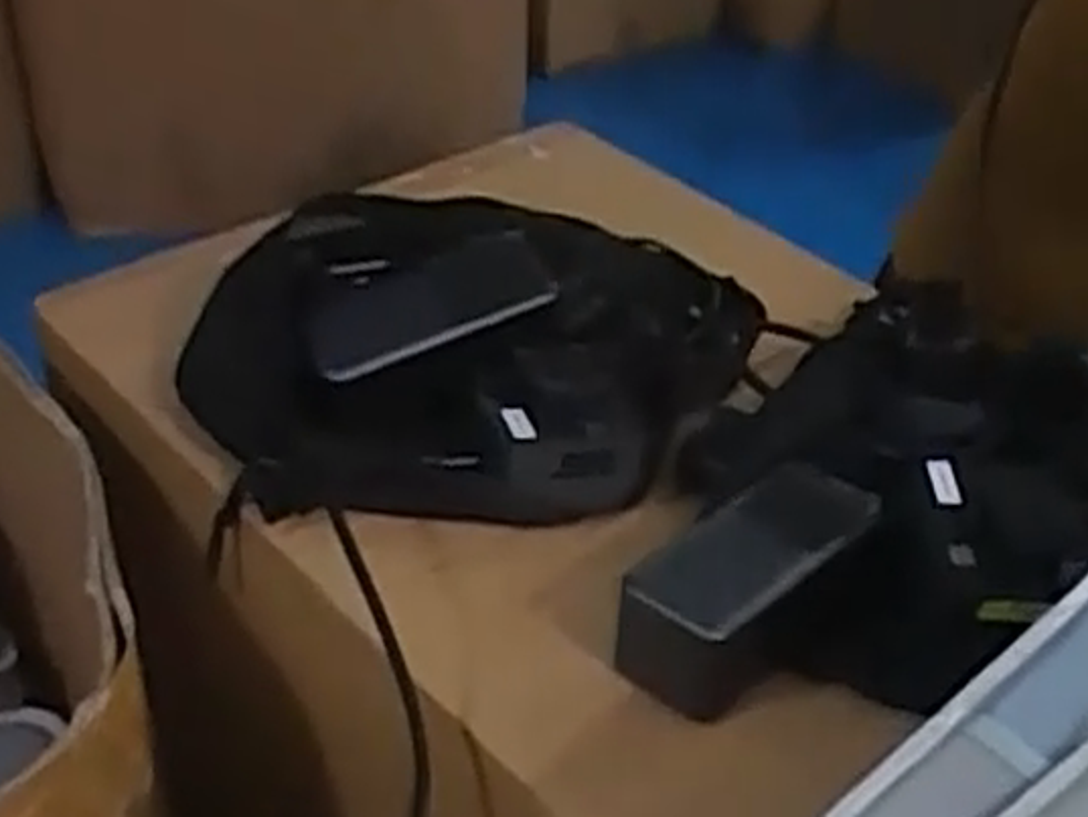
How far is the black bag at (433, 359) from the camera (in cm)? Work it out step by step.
Opposite edges: (179, 355), (746, 363)
Real size ≈ 29.5 cm
Size in pixels = √((746 - 179)² + (363 - 355)²) = 567 px
Focal length ≈ 1530 px
Distance from the camera = focal length · real size / size in pixels = 1530 · 29.5 / 567 = 79.6 cm
